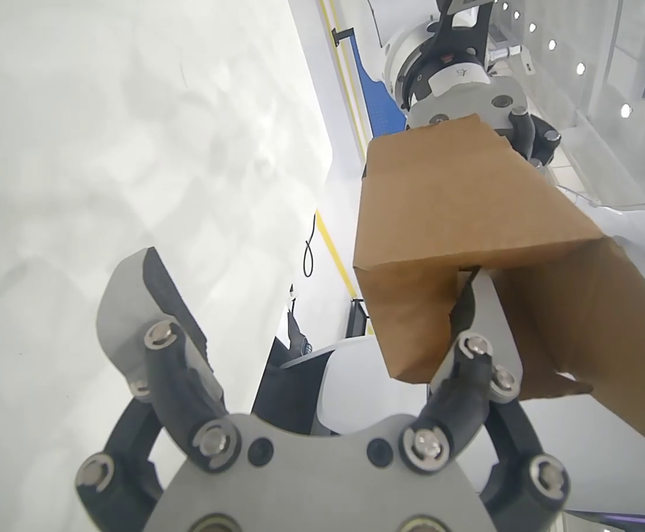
From the camera, how far is the spot at pixel [340, 16]? Give it in metres. Roughly is fine. Return JSON.
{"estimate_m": 2.35}

Out of the carton at [463, 218] and the spot at pixel [614, 54], which one is the farther away? Return JSON.
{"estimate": "spot at pixel [614, 54]"}

Find the distance between the spot at pixel [507, 370] and the camera. Give it in metres. Roughly is fine. Return JSON.
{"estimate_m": 0.08}

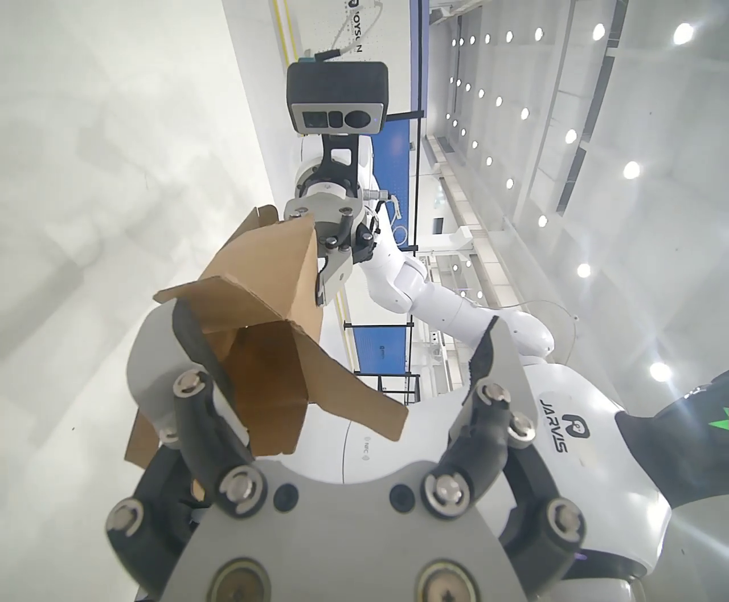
From the camera, how far is the spot at pixel [337, 241]? Give it in metres. Roughly is fine. Return JSON.
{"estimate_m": 0.21}

Out of the spot at pixel [572, 463] and the spot at pixel [549, 214], which one is the farther away? Return JSON.
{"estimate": "spot at pixel [549, 214]"}

Find the distance between the spot at pixel [130, 484] and the camera. Give it in metres. Roughly is fine. Return JSON.
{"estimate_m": 0.28}

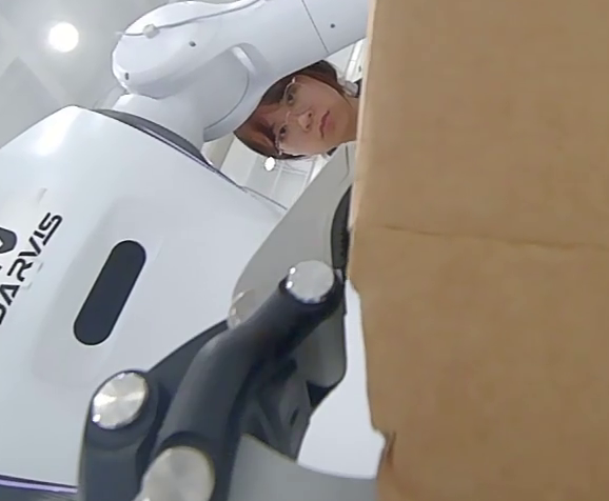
From the camera, how far is the spot at pixel [313, 360]? Give it in metres. Roughly is fine. Return JSON.
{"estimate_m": 0.08}

Out of the carton panel at [603, 196] and the spot at pixel [133, 119], which one is the farther away? Return JSON.
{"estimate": "spot at pixel [133, 119]"}

Find the distance between the spot at pixel [135, 341] and the camera. Give it in metres. Roughly is fine. Return JSON.
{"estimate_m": 0.37}

